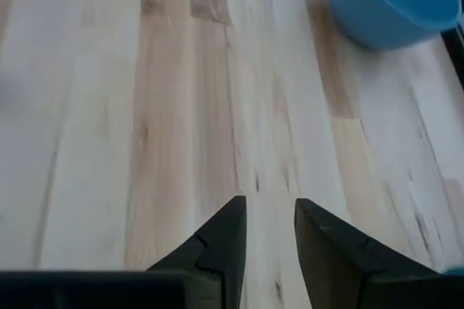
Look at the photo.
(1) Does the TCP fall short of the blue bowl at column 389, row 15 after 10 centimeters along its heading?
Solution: yes
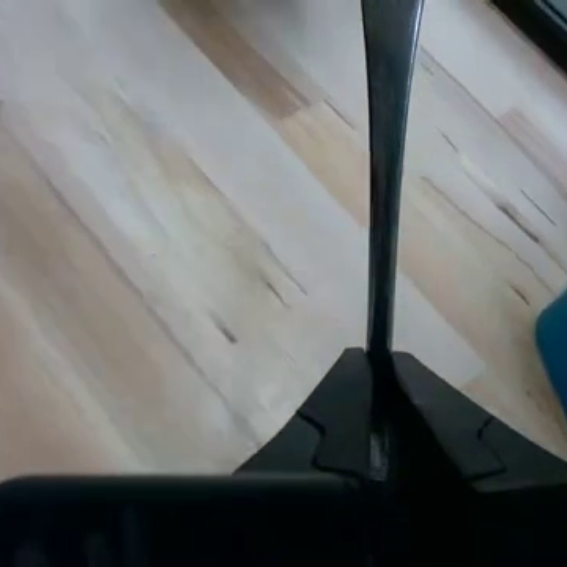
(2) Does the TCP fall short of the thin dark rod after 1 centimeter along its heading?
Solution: yes
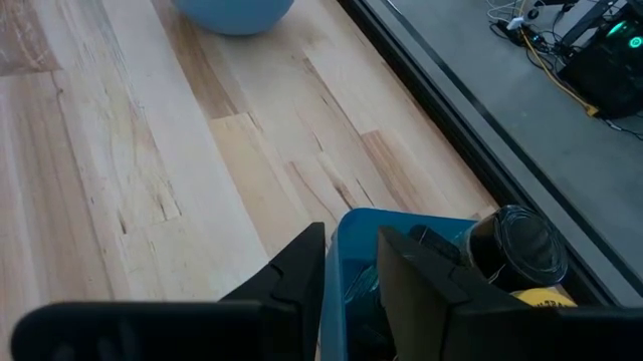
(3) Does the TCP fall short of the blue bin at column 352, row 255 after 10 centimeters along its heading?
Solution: no
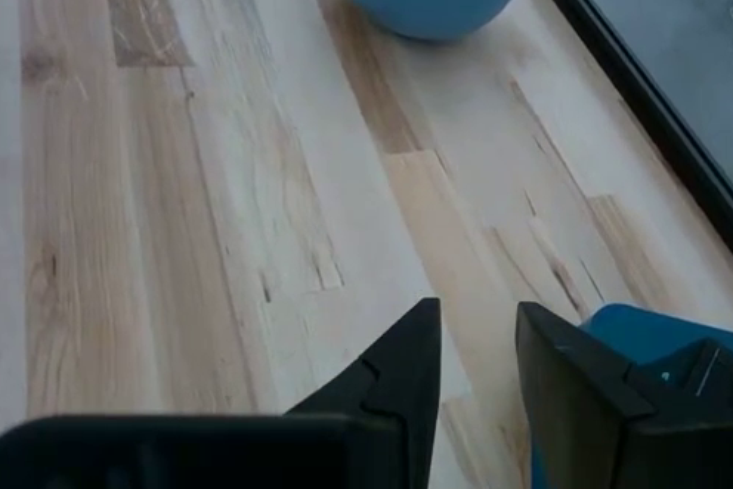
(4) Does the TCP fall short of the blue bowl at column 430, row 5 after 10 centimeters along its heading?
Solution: yes
